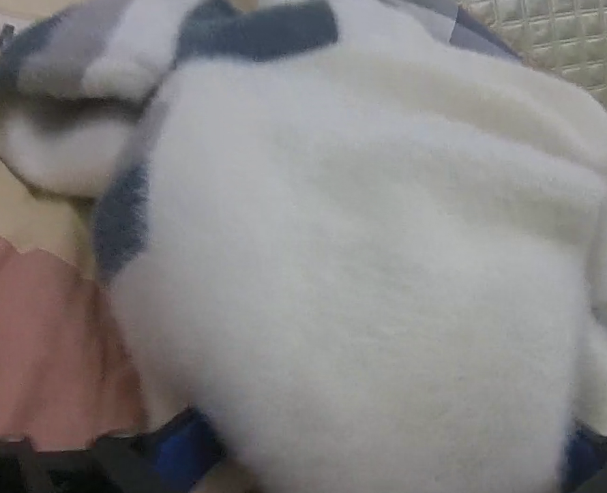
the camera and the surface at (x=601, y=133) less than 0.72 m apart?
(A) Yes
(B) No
(A)
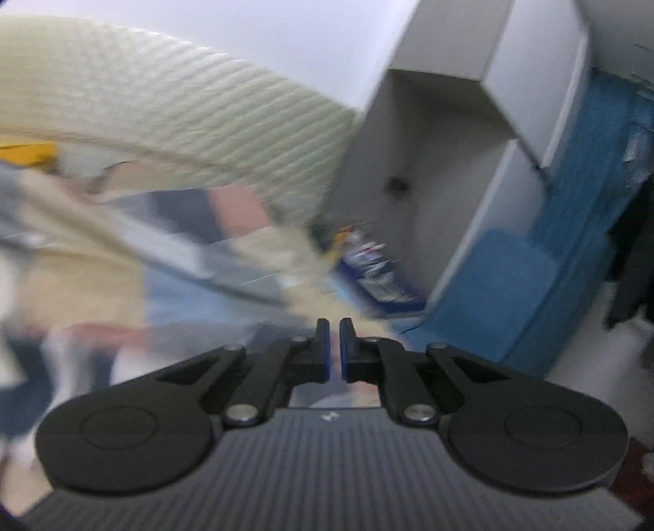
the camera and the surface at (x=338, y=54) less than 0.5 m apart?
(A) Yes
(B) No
(B)
